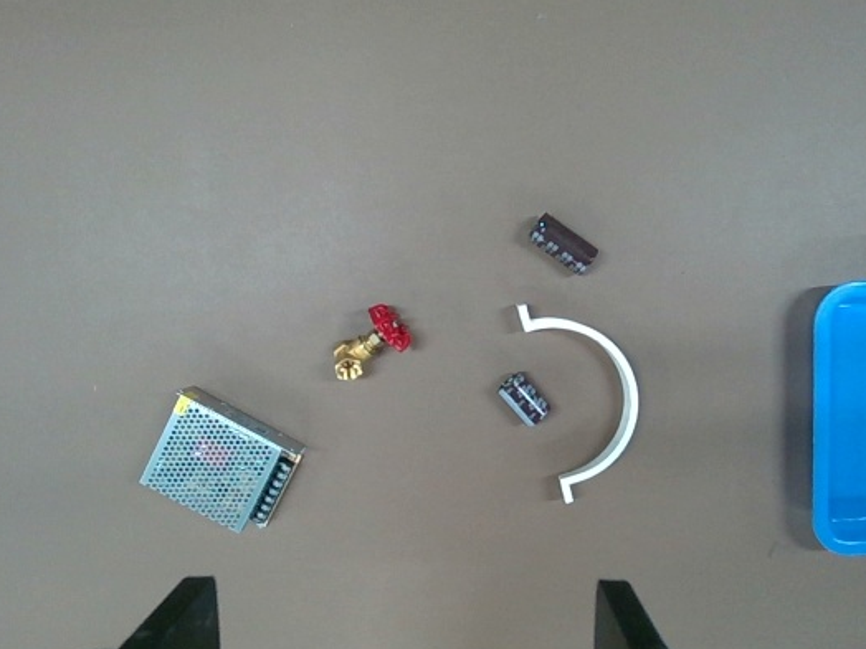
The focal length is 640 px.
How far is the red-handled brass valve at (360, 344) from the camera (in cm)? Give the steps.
Physical span ≈ 7.2 cm
Edges: (336, 359), (400, 321)
Span in the image = sqrt((400 - 336)^2 + (359 - 321)^2) = 74 px
Depth = focal length * physical span / span in the image = 640 * 7.2 / 74 = 62.3 cm
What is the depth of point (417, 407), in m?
0.638
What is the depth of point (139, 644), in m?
0.119
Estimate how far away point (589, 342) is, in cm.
62.5
